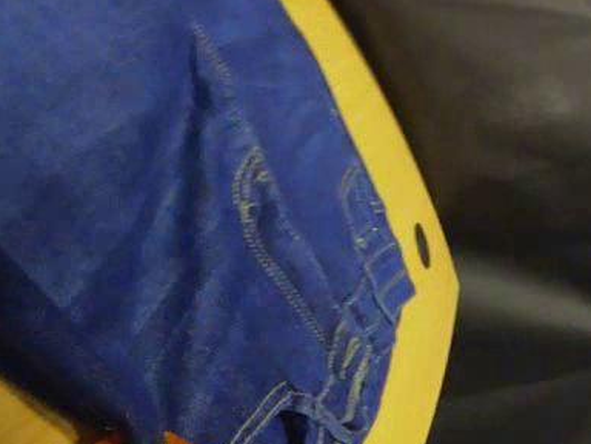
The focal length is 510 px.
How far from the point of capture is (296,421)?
8.28 inches

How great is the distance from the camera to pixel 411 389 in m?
0.413

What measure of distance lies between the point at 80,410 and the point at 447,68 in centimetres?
58.7

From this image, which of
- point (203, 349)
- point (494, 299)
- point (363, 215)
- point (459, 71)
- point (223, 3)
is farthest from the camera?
point (494, 299)

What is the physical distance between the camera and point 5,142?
126 millimetres

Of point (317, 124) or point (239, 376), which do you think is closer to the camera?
point (239, 376)

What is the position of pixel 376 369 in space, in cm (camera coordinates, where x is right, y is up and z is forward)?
(5.9, -10.9, 31.5)

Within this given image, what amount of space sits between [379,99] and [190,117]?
1.403 feet

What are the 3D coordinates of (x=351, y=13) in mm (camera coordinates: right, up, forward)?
(88, 295, 575)

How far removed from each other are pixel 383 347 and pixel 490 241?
44.8 centimetres

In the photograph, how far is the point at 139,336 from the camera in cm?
15.1

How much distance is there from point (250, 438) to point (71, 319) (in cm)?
9.8

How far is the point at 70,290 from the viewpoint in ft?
0.436

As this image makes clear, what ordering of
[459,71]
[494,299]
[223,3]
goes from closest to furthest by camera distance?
[223,3], [459,71], [494,299]

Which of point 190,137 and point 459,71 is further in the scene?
point 459,71

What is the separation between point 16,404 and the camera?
111 millimetres

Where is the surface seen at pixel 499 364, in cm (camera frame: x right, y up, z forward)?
(39.9, -28.5, 83.2)

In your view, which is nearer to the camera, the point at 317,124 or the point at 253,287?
the point at 253,287

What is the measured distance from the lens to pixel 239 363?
188 mm

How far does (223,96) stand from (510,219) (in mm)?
567

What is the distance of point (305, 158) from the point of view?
1.037 ft

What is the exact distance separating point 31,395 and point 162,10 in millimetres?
205

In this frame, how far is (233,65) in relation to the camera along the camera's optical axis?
264 millimetres
